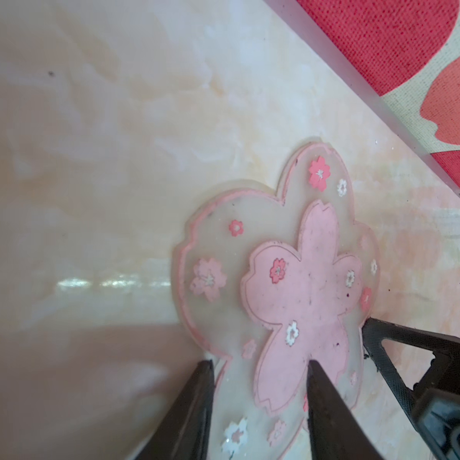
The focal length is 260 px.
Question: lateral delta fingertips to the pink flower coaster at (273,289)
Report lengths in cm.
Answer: right by 0.8

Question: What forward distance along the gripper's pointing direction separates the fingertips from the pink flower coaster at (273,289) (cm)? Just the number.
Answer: 3.1

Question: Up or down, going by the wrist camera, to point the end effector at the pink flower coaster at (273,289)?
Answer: up

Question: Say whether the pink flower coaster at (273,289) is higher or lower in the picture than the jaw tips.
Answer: higher

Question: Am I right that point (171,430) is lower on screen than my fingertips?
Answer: yes

